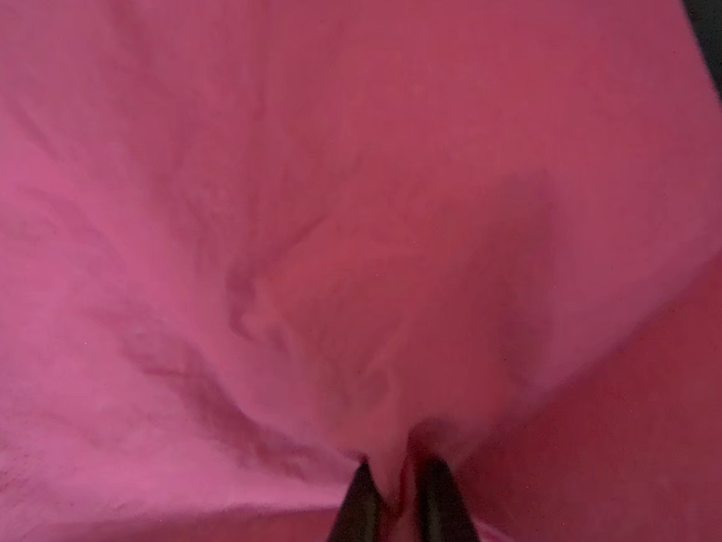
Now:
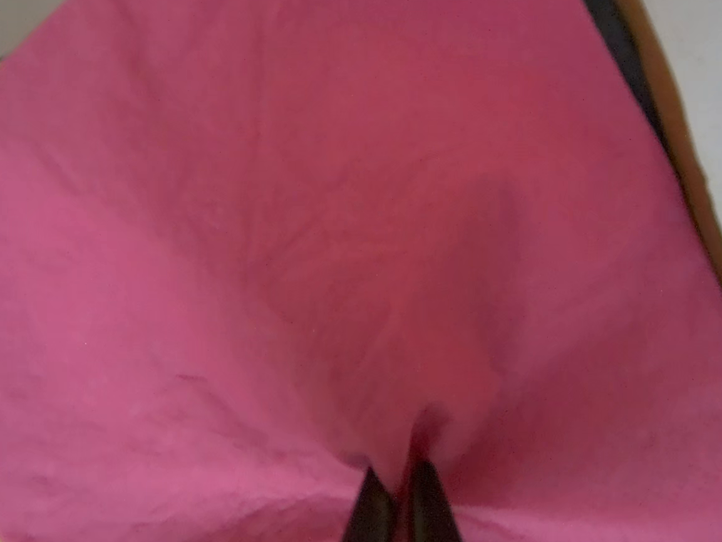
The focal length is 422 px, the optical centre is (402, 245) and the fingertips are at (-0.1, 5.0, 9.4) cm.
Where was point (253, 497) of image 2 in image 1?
[232, 502]
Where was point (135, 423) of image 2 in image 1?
[102, 417]
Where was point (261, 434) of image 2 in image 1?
[245, 436]
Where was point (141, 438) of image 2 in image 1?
[108, 434]
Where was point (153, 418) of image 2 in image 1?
[123, 413]
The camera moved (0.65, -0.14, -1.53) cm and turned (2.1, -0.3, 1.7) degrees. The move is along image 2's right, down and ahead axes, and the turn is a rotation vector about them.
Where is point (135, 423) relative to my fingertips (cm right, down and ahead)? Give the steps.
In image 1: (102, 417)
Lens distortion: small, but non-square pixels can throw off triangulation
Depth by eye: about 10.6 cm
Right of the camera: about -6.7 cm
Down from the camera: about 4.2 cm
Offset = (right, down, depth) - fingertips = (-6.7, 4.2, 10.6) - (-0.1, 5.0, 9.4) = (-6.6, -0.8, 1.2) cm
Between the fingers? no
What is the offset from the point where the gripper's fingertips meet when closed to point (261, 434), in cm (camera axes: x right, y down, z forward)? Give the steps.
In image 1: (245, 436)
Lens distortion: small
Without the rotation = (245, 436) rotated by (-2.1, 0.3, -1.7) degrees = (251, 459)
Parallax in y = 459 - 434 = 25 px
Pixels from centre = 459 - 245 = 214 px
Depth = (focal length * move down - pixels from centre * move ahead) / parallax = (422 * (-0.14) - 214 * (-1.53)) / 25 = (-59.08 - (-327.42)) / 25 = 268.34 / 25 = 10.7 cm
Right of the camera: about -3.6 cm
Down from the camera: about 4.5 cm
Offset = (right, down, depth) - fingertips = (-3.6, 4.5, 10.7) - (-0.1, 5.0, 9.4) = (-3.5, -0.5, 1.3) cm
Between the fingers? maybe
